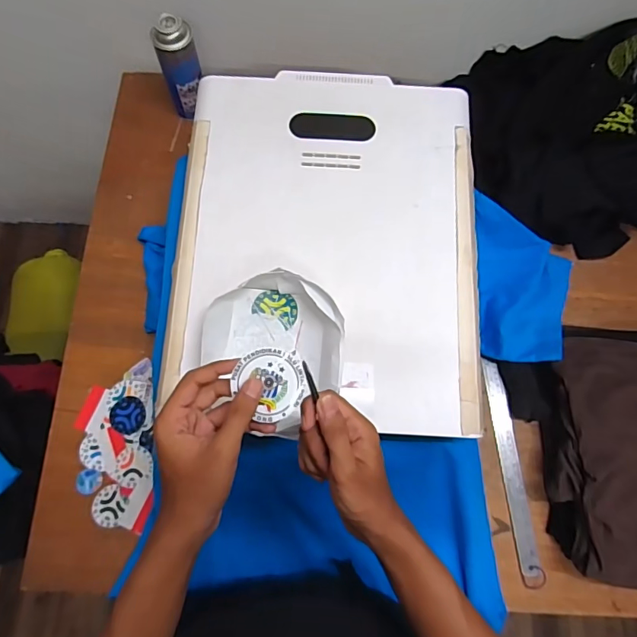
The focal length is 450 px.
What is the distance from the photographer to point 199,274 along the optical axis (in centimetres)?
58.8

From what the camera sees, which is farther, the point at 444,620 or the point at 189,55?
the point at 189,55

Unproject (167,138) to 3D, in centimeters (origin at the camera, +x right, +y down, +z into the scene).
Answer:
(-28.8, -34.2, 84.4)

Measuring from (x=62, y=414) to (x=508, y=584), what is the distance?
700mm

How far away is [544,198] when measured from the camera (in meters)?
0.736

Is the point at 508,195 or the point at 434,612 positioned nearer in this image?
the point at 434,612

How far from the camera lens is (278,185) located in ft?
2.047

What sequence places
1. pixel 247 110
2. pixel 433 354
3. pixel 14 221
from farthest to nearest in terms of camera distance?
pixel 14 221
pixel 247 110
pixel 433 354

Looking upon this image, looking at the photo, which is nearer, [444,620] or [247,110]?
[444,620]

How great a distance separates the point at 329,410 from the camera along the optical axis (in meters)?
0.390

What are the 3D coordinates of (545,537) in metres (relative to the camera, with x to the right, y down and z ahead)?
(0.333, 0.322, 0.690)

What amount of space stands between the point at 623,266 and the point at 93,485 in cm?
92.8

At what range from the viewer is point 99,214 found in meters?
0.765

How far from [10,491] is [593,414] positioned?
3.165 feet

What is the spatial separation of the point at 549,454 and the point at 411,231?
0.396m

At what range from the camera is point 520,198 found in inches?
29.12

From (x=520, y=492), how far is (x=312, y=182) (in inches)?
21.64

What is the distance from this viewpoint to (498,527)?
0.689 m

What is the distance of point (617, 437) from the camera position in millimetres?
665

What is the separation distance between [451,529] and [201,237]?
53.3cm

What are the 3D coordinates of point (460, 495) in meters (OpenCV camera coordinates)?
(0.193, 0.241, 0.633)

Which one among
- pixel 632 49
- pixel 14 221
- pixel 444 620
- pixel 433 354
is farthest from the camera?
pixel 14 221

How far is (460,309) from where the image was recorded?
1.946ft
